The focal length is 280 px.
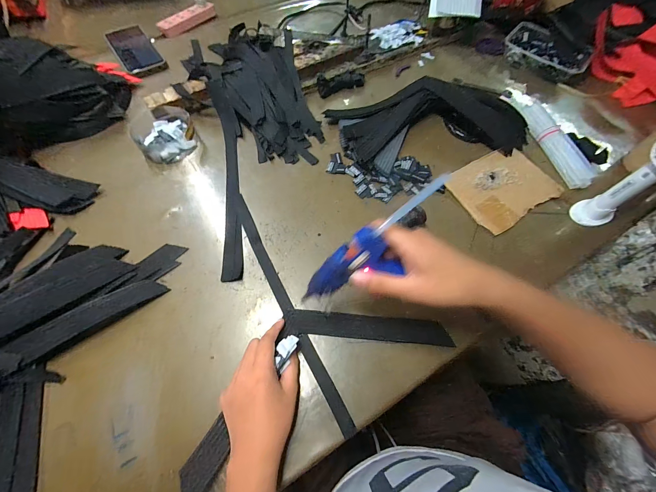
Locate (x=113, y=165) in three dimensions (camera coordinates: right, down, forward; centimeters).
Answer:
(-37.0, -13.9, 48.3)

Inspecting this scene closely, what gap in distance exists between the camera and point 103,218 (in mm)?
429

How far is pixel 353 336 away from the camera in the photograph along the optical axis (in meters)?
0.368

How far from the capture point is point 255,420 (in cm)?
27.6

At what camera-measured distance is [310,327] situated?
0.368 meters

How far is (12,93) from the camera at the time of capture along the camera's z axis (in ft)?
1.379

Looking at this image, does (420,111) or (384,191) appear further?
(420,111)

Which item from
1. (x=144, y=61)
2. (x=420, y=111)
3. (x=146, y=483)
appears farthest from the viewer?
(x=144, y=61)

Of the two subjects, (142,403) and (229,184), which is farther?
(229,184)

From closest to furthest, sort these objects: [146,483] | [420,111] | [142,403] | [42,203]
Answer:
[146,483], [142,403], [42,203], [420,111]

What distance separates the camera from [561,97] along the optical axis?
0.635m

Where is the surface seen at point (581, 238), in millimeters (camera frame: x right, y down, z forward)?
(454, -13, 502)

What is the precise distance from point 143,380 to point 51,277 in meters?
0.183

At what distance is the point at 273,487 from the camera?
26.7 centimetres

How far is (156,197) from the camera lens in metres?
0.452

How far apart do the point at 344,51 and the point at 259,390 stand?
2.106ft

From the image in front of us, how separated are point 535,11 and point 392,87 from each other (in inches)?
16.80

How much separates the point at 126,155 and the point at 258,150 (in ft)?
0.764

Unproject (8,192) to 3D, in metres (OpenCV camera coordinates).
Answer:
(-0.469, -0.078, 0.411)

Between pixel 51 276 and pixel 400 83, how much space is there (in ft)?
2.313

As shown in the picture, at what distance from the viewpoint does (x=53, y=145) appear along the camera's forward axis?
47.9 cm

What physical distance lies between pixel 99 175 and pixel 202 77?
9.85 inches
